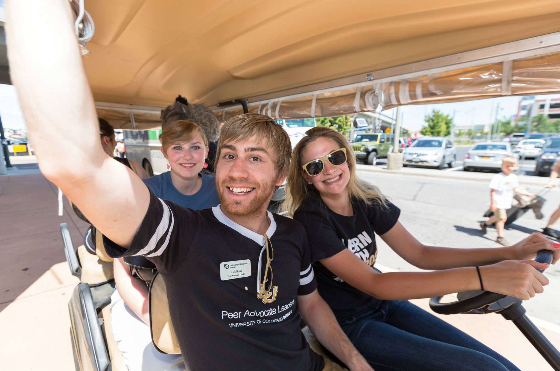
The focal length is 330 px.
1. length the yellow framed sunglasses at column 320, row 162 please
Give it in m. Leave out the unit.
0.15
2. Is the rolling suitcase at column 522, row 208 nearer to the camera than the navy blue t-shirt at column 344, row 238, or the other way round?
navy blue t-shirt
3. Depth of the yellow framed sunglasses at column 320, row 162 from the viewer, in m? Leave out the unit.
1.10
